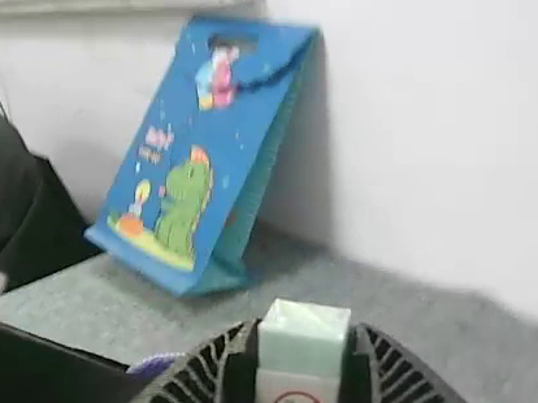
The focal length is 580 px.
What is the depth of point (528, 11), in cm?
40.5
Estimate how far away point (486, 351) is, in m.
0.436
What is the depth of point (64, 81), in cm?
93.8
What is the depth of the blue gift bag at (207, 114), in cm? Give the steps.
Real span ≈ 26.8 cm
Opposite edges: (157, 283), (237, 18)
Apparent span = √((237 - 157)² + (283 - 18)²) = 277 px
Distance = focal length × real span / apparent span = 580 × 26.8 / 277 = 56.1 cm
